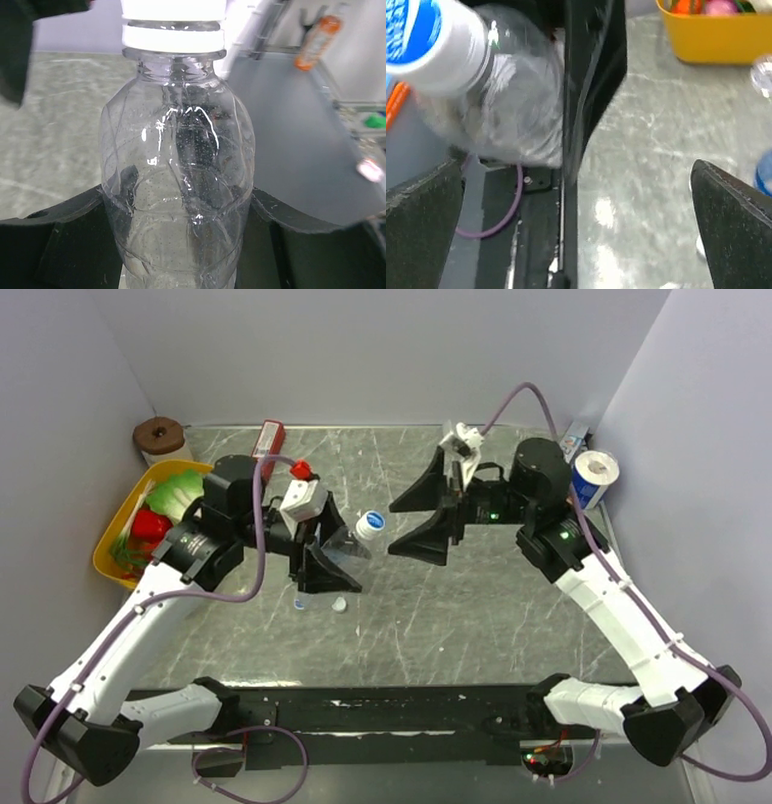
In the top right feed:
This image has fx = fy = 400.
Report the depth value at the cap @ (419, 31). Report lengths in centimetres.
11.6 cm

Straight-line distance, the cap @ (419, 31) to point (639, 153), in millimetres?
507 mm

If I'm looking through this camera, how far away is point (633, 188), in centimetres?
57.4 cm

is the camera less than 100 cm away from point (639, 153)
yes

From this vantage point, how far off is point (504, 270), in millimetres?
561 mm

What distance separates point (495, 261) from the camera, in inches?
22.5 in

